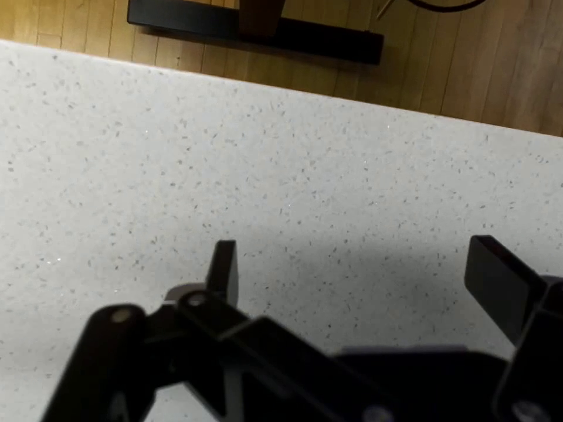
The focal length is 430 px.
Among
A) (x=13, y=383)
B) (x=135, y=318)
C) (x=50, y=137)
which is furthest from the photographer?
(x=13, y=383)

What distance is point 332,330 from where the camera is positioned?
0.301 metres

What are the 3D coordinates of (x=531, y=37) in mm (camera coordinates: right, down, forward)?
(653, -455, 1133)

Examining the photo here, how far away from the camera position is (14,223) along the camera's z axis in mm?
272

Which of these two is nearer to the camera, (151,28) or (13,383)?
(13,383)

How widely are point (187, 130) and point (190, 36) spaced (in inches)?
33.83

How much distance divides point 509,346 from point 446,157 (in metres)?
0.147

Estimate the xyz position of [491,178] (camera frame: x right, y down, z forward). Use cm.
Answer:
(14.2, -2.2, 29.3)

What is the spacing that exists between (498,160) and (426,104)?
91.1cm

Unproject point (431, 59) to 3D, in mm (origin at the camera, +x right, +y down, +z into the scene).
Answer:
(389, -395, 1120)

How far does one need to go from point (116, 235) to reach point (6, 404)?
14.1 cm

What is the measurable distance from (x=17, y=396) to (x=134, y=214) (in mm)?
150

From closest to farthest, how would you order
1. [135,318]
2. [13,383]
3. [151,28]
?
1. [135,318]
2. [13,383]
3. [151,28]

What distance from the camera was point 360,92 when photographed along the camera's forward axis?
1.117m

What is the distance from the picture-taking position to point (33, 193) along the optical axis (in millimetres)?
270

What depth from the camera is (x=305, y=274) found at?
29.3 cm

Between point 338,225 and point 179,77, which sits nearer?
point 179,77

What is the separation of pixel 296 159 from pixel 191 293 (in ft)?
0.584

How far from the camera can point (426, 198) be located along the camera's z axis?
0.292 metres

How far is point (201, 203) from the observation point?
280 millimetres

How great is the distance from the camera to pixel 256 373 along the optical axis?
0.283 feet

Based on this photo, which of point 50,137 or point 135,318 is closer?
point 135,318

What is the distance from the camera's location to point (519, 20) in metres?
1.124
